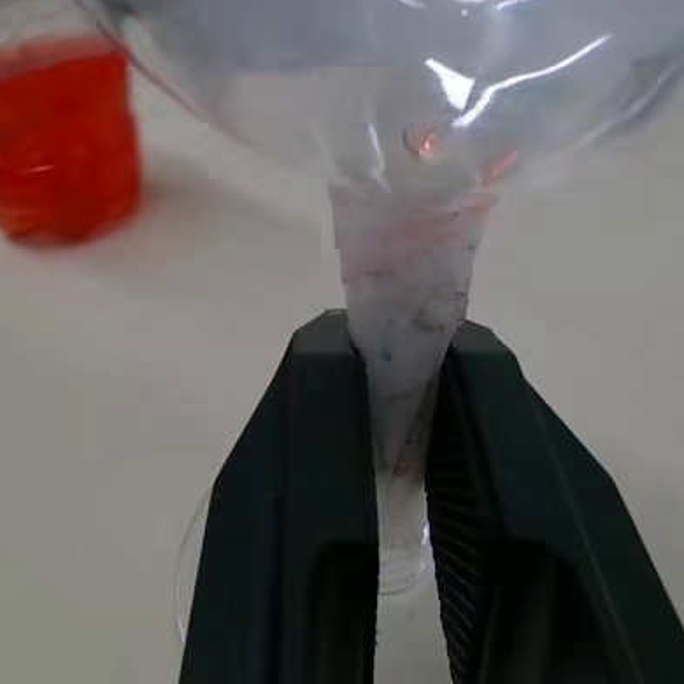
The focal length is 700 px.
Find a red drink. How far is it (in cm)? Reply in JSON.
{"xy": [37, 109], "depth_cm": 24.5}
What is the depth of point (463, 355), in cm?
7.8
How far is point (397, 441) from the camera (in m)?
0.080
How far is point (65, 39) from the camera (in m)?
0.242
